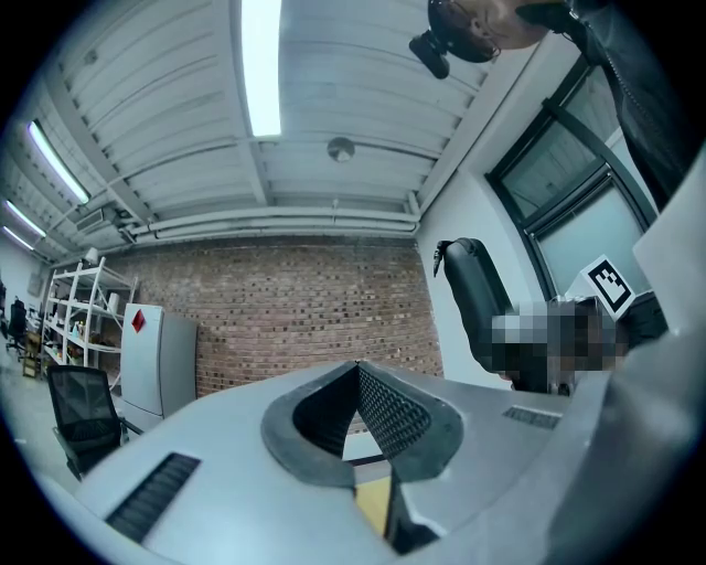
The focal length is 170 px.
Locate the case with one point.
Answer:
[477,292]

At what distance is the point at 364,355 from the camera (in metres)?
1.55

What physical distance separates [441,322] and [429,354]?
383 mm

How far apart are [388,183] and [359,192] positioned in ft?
1.18

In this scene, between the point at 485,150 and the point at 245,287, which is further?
the point at 245,287

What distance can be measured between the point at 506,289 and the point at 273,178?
2.32m

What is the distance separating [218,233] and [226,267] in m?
0.42

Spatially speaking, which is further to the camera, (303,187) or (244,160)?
(303,187)

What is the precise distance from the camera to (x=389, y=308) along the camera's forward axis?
1.78 meters

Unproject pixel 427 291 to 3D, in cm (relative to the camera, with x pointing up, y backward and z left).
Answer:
(-15.0, -194.7, -89.2)

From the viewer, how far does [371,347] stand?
62.92 inches

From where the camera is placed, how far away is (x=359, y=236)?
6.728ft

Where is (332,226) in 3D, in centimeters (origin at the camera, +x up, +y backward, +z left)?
(58.2, -177.2, 24.3)

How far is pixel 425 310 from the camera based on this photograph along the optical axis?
1850 mm

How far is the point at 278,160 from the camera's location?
1310 millimetres

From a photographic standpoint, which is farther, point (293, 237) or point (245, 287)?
point (293, 237)

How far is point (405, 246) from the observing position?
7.002ft

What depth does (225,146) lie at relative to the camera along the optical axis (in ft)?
3.40
